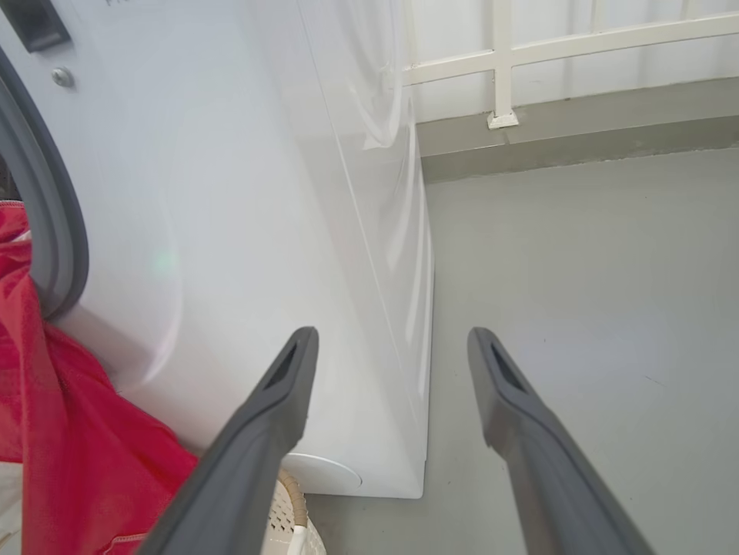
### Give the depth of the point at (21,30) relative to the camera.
14.2 cm

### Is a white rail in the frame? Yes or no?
yes

